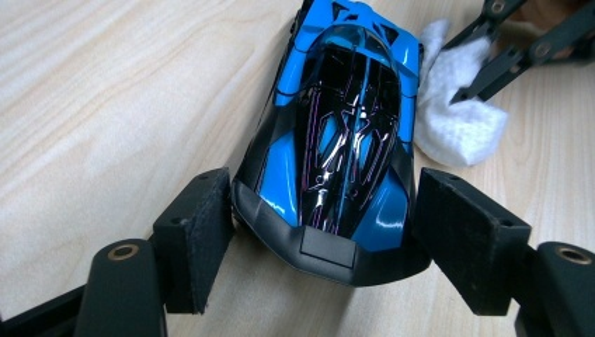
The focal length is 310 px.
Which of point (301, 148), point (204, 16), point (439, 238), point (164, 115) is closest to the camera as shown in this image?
point (439, 238)

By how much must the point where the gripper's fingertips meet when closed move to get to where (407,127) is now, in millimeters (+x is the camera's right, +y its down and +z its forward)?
(32, -23, 2)

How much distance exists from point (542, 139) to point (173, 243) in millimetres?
221

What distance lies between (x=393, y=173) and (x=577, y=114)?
0.195 meters

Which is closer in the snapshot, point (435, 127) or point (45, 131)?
point (45, 131)

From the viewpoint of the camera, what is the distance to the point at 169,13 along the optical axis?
15.3cm

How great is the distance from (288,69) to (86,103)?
0.084 metres

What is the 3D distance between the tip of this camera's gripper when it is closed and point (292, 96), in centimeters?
3.7

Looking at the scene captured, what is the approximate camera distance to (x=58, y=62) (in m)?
0.127

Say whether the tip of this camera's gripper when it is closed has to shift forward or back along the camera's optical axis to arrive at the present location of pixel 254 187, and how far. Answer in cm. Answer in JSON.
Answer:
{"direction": "back", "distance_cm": 2.8}

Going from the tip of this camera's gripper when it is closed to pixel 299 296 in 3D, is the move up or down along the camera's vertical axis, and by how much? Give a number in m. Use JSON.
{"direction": "down", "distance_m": 0.041}

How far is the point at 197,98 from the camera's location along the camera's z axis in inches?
5.41

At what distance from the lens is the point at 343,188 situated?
10.2cm

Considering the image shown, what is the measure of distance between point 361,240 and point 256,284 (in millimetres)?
43

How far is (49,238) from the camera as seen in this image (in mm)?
101

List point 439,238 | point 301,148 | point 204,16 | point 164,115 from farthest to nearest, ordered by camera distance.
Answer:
point 204,16
point 164,115
point 301,148
point 439,238

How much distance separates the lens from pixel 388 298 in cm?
12.3

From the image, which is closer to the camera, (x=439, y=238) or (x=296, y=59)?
(x=439, y=238)

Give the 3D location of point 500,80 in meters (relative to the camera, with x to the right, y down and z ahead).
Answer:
(0.098, -0.043, 0.147)

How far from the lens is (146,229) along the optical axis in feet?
0.362

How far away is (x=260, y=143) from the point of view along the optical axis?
103mm

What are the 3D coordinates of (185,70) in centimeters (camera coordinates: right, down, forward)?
(-5.2, -4.6, 14.2)

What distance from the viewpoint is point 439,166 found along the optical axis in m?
0.158

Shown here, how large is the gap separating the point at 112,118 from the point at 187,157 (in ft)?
0.112

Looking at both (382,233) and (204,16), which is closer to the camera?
(382,233)

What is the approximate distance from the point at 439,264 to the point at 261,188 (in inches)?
2.10

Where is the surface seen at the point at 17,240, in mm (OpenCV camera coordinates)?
(-92, 24, 99)
